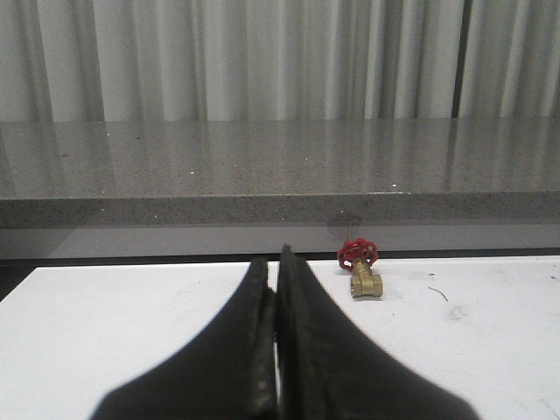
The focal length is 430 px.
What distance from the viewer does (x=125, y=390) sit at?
2.40 inches

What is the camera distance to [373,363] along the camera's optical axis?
70 mm

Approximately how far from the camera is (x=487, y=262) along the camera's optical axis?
0.576 m

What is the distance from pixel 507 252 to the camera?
0.595 m

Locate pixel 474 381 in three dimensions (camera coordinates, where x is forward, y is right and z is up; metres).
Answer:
(0.371, 0.166, -0.163)

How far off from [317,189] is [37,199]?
36.3cm

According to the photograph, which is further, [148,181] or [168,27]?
[168,27]

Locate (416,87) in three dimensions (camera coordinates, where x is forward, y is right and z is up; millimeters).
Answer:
(1176, 369, 280)

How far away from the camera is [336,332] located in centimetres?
8.1

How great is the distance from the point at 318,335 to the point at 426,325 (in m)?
0.409

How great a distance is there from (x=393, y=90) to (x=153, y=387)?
3.926 ft

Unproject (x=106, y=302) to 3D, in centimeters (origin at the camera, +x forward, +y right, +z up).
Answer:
(49.3, -19.9, -12.8)

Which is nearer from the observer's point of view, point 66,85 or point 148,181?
point 148,181

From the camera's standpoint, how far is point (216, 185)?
599mm

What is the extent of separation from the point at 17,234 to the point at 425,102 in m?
1.015

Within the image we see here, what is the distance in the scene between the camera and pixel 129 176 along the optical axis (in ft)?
2.137

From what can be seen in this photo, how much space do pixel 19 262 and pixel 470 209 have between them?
60.7 centimetres

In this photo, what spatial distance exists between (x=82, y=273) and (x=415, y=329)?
412mm

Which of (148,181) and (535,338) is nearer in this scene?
(535,338)

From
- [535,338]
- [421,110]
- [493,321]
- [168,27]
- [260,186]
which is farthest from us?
[421,110]

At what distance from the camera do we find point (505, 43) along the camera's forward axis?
113.8cm

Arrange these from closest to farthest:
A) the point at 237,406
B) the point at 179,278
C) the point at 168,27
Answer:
the point at 237,406 → the point at 179,278 → the point at 168,27

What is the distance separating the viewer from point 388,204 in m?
0.566
